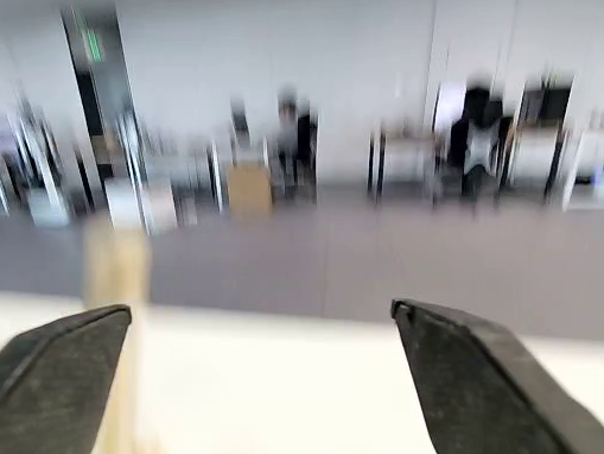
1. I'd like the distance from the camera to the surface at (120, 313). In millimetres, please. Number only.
89
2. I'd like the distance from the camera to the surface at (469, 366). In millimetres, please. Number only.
66
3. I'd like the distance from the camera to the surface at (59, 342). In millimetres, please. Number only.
64
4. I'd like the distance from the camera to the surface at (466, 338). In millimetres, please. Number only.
68
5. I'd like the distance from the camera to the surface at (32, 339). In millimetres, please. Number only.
62
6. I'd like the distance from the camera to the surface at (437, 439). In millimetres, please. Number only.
76
